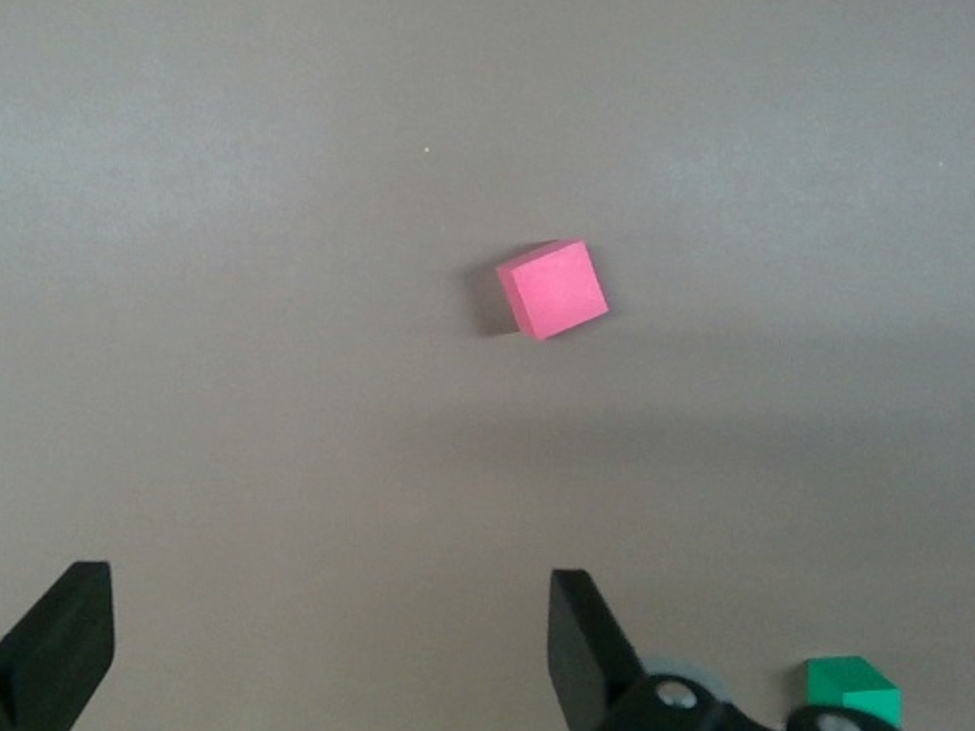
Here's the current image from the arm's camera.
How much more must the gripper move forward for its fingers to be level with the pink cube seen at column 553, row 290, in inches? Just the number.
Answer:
16.1
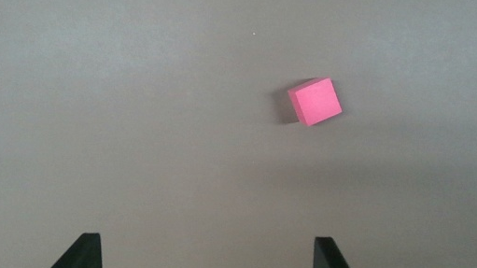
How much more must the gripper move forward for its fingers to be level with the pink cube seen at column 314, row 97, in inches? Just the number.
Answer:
16.2
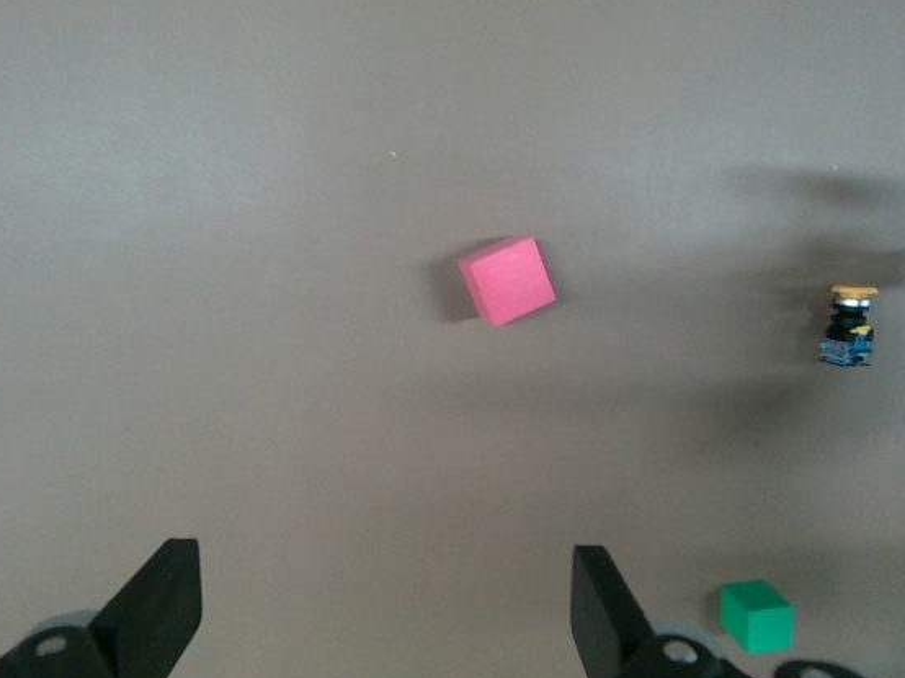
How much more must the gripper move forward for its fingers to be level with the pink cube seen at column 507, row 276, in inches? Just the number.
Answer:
15.1
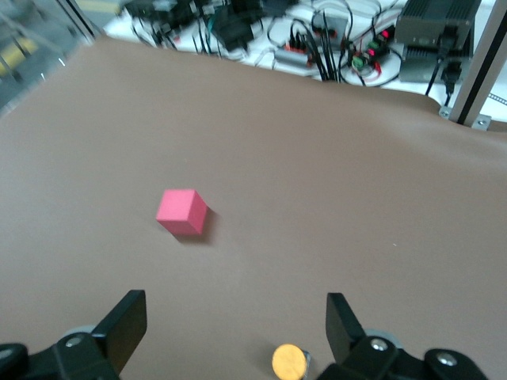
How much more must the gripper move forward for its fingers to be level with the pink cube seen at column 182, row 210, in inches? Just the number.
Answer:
13.7
